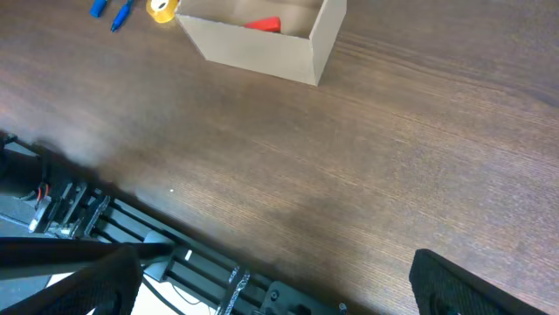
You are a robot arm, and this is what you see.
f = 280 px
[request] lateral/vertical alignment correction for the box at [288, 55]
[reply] 0.5 inches to the right, 1.5 inches up.
